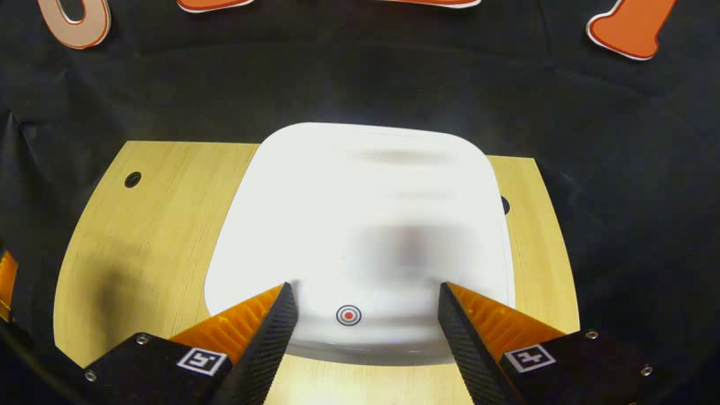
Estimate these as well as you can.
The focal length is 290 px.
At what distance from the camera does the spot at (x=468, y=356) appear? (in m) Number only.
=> 0.093
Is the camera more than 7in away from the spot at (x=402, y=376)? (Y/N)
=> Y
